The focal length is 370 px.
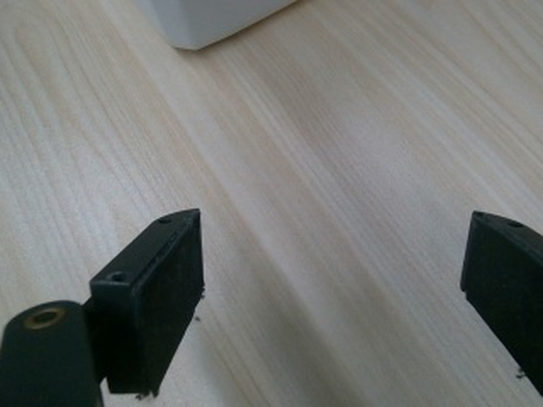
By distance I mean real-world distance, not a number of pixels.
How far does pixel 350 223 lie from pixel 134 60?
0.386 feet

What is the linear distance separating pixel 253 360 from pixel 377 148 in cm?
9.5

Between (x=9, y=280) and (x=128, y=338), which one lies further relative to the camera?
(x=9, y=280)

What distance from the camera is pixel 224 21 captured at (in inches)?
6.07

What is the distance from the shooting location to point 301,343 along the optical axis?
0.422 feet

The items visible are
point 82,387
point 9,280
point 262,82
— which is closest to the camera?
point 82,387

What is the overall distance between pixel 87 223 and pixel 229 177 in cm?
5.6

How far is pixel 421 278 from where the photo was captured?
0.134 metres

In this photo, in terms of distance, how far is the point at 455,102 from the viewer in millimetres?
157

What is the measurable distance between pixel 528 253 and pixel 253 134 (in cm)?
10.9

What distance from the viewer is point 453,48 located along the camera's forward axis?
0.166m

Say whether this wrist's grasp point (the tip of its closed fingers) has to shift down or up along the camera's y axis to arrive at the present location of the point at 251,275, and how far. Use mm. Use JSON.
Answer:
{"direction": "down", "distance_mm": 20}

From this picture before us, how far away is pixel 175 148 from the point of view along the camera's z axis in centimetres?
15.3

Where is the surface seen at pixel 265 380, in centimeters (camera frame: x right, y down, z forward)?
(-0.2, 6.0, 12.5)

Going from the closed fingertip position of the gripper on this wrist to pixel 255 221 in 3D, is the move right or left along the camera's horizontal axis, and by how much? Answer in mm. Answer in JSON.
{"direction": "left", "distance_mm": 22}

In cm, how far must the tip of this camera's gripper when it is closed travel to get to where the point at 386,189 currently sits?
4.7

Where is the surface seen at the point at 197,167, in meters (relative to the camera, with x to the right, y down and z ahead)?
(-0.029, -0.015, 0.150)

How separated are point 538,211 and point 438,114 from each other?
0.056 meters

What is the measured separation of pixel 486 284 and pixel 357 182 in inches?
2.70

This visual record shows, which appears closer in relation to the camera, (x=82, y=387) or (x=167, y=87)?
(x=82, y=387)

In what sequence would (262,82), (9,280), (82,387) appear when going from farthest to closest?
1. (262,82)
2. (9,280)
3. (82,387)

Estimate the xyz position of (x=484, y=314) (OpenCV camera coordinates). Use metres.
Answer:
(0.053, 0.028, 0.088)

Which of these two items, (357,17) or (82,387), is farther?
(357,17)

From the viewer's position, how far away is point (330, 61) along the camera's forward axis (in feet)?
0.539

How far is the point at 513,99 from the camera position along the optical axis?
157 mm

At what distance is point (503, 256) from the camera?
0.080 meters

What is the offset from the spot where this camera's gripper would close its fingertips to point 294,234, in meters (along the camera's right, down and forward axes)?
(-0.008, 0.005, 0.029)
